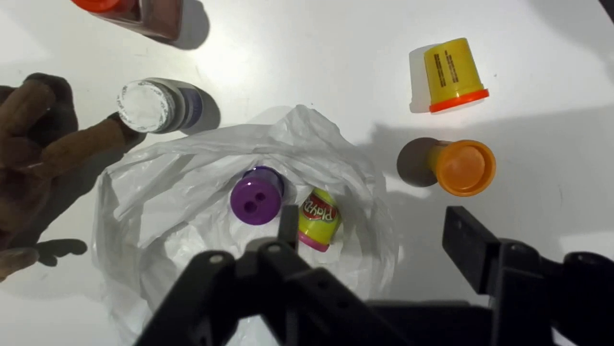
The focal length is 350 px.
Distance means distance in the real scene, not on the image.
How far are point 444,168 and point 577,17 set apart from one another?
195 mm

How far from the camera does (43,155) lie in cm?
29.4

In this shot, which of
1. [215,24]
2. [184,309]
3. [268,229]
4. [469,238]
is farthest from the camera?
[268,229]

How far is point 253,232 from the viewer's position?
0.378m

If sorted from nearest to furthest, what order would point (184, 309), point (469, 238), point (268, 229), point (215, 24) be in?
point (184, 309) < point (469, 238) < point (215, 24) < point (268, 229)

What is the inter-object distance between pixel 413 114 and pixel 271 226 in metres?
0.186

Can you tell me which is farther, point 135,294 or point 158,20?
point 135,294

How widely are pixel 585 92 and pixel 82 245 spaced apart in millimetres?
545

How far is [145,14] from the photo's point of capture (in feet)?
0.846

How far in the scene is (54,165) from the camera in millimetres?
299

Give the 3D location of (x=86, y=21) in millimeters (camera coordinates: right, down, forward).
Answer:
(-212, -147, 336)

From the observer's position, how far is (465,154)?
31.0 cm

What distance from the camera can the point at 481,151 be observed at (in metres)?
0.307

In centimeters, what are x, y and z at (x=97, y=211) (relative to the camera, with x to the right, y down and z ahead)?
(-18.3, 3.1, 30.5)

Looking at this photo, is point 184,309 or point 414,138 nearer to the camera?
point 184,309

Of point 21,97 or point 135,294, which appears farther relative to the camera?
point 135,294

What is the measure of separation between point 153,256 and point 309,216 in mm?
178

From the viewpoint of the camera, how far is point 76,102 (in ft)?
1.156

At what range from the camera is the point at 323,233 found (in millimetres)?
332

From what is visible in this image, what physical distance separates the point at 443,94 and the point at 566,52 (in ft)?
0.458

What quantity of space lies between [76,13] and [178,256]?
10.26 inches

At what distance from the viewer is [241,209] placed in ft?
1.043

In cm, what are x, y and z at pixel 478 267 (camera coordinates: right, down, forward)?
(6.4, 3.5, 13.2)
